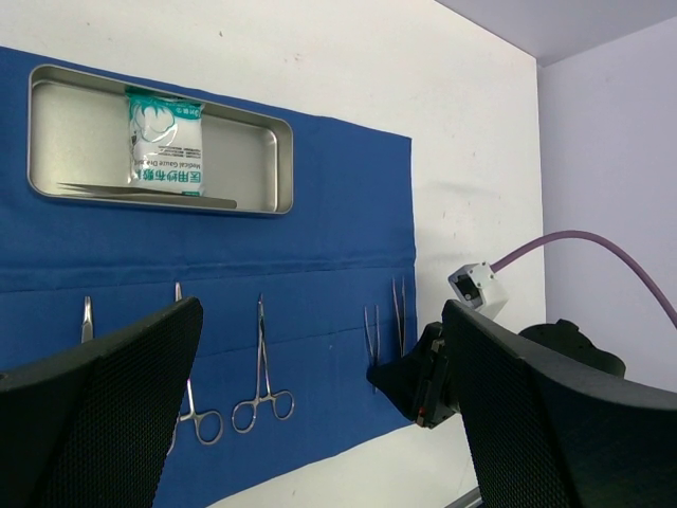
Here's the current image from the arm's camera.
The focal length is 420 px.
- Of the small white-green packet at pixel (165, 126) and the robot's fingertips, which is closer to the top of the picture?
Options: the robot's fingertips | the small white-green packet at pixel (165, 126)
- the small white-green packet at pixel (165, 126)
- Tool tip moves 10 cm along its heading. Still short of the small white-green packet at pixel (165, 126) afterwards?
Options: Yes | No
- Yes
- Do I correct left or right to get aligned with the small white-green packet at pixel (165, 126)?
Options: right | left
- left
